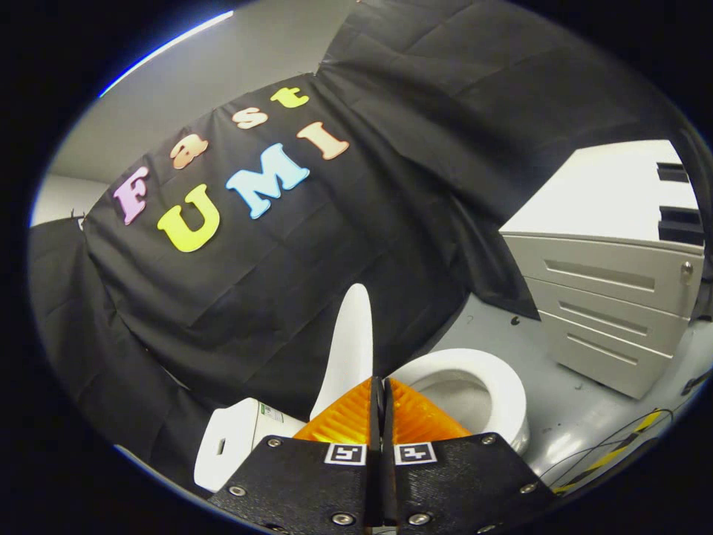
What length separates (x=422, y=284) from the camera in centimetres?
121.9

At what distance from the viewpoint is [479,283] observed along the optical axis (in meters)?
1.139

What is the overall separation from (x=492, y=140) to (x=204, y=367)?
1.641 m

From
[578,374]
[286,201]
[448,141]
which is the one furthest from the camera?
[286,201]

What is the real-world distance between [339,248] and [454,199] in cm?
60.3

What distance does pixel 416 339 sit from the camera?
3.866 feet

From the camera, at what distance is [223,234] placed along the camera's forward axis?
1002mm

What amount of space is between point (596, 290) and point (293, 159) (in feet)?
4.360

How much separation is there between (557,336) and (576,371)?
8.43 inches

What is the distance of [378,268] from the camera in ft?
3.830

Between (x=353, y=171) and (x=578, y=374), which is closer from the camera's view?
(x=578, y=374)

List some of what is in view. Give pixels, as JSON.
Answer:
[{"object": "yellow-black striped strip", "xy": [619, 448]}, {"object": "white tank", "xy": [230, 442]}, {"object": "grey drawer cabinet", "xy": [609, 305]}, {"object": "seat ring", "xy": [509, 394]}]

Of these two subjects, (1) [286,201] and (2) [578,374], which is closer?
(2) [578,374]

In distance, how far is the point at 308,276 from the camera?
1082 mm

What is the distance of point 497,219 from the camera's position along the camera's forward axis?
0.908 metres

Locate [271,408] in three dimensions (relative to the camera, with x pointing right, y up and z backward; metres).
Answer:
(-0.221, -0.384, -0.473)

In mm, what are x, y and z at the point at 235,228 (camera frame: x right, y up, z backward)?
(-567, 209, -1021)

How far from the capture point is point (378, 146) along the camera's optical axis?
1.098 metres
